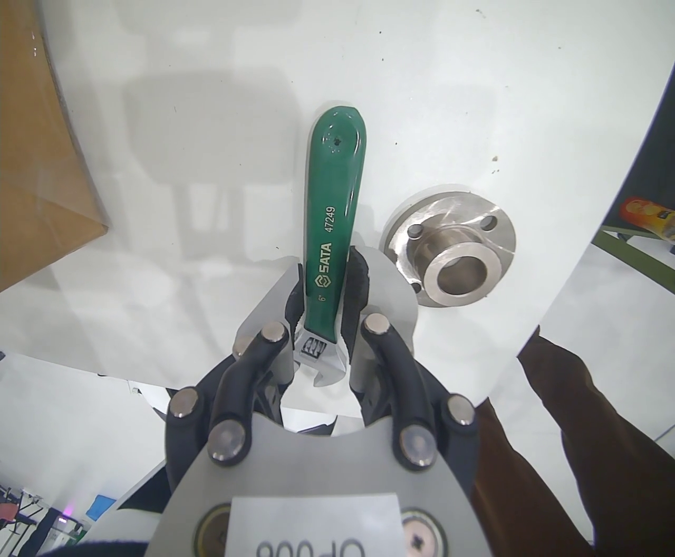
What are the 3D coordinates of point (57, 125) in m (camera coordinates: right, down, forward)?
(-0.116, -0.065, 0.102)

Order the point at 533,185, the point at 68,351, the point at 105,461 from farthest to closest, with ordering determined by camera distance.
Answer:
the point at 105,461 > the point at 68,351 > the point at 533,185

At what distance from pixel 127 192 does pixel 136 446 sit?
2201 mm

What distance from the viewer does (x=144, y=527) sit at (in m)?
0.358

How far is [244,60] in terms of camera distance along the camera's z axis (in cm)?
9.0

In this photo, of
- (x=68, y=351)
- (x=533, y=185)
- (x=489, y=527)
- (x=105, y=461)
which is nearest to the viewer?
(x=533, y=185)

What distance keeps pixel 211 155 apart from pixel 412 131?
3.34 inches

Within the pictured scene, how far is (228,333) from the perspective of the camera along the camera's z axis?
0.541ft

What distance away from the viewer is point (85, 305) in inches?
6.64

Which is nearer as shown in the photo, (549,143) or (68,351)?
(549,143)

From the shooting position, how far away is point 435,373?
16.1 cm

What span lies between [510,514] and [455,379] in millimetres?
540

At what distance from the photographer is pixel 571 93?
0.080 m

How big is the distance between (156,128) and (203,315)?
0.104 metres

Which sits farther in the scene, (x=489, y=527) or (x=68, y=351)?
(x=489, y=527)

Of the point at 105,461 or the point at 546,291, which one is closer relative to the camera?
the point at 546,291

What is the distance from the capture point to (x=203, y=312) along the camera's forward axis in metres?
0.158

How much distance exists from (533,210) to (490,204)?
0.081ft

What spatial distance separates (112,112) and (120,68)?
19mm

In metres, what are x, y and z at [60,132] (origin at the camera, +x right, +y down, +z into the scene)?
(-0.116, -0.062, 0.103)

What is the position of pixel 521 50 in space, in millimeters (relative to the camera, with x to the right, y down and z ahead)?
(68, -76, 77)

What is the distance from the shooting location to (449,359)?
15.4cm

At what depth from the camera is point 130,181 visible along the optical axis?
120mm
